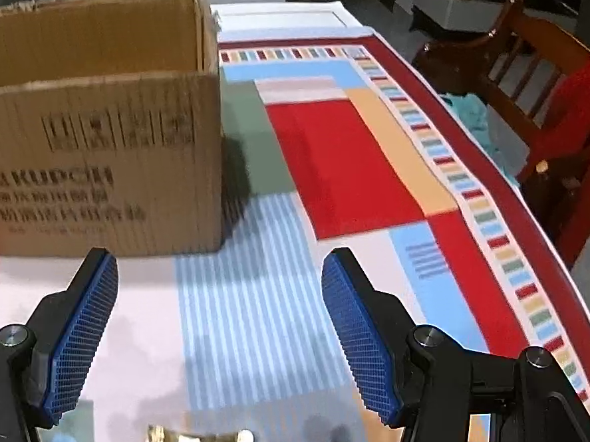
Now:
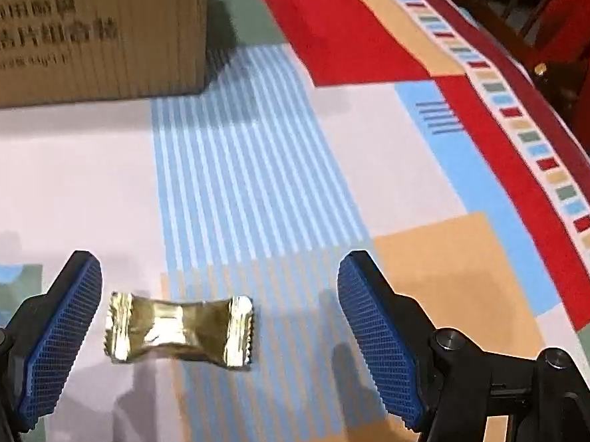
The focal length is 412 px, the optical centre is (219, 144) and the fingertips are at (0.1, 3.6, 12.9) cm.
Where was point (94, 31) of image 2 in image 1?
[126, 215]
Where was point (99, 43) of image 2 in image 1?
[130, 222]
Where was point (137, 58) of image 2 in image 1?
[163, 232]
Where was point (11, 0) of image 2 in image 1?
[52, 189]
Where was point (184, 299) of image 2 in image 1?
[202, 433]
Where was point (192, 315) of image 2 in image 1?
out of view
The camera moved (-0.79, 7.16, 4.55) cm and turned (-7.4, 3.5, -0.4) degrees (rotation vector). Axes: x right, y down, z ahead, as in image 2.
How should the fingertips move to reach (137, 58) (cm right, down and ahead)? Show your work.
Same point in image 1: (163, 232)
Lens distortion: small
With the camera's turn undone = (163, 232) rotated by (7.4, -3.5, 0.4) degrees = (138, 178)
Shift in y = 178 - 58 = 120 px
Pixels from centre = 178 - 144 = 34 px
Depth = (focal length · move down - pixels from centre · move ahead) / shift = (412 · 7.16 - 34 · 4.55) / 120 = (2949.92 - 154.7) / 120 = 2795.22 / 120 = 23.3 cm
Right of the camera ≈ -4.8 cm
Down from the camera ≈ -5.0 cm
Offset = (right, down, depth) - fingertips = (-4.8, -5.0, 23.3) - (0.1, 3.6, 12.9) = (-4.9, -8.6, 10.4) cm
Between the fingers? no
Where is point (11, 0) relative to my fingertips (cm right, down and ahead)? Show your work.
Same point in image 1: (52, 189)
Lens distortion: too large to triangulate
Depth ≈ 18.4 cm
Right of the camera ≈ -10.8 cm
Down from the camera ≈ -7.5 cm
Offset = (right, down, depth) - fingertips = (-10.8, -7.5, 18.4) - (0.1, 3.6, 12.9) = (-10.9, -11.1, 5.5) cm
Between the fingers? no
